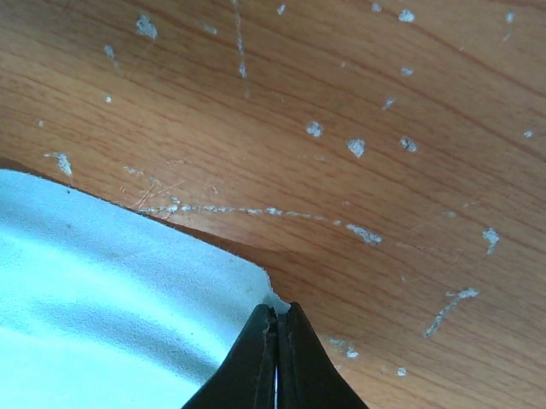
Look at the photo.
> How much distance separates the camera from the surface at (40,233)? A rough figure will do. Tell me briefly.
Estimated at 10 cm.
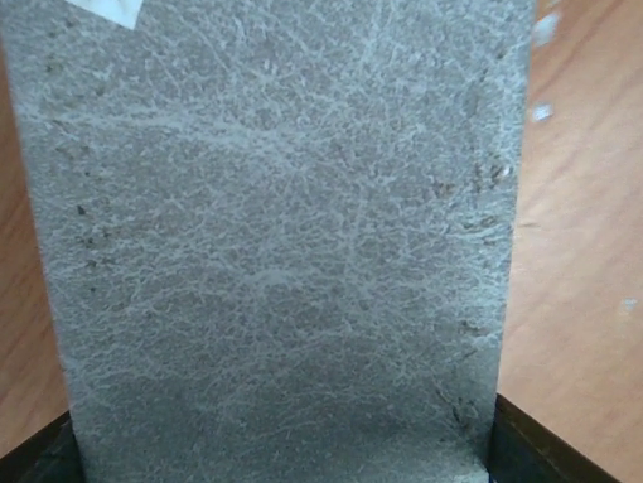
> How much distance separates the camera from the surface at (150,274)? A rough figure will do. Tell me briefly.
Estimated at 6 cm.
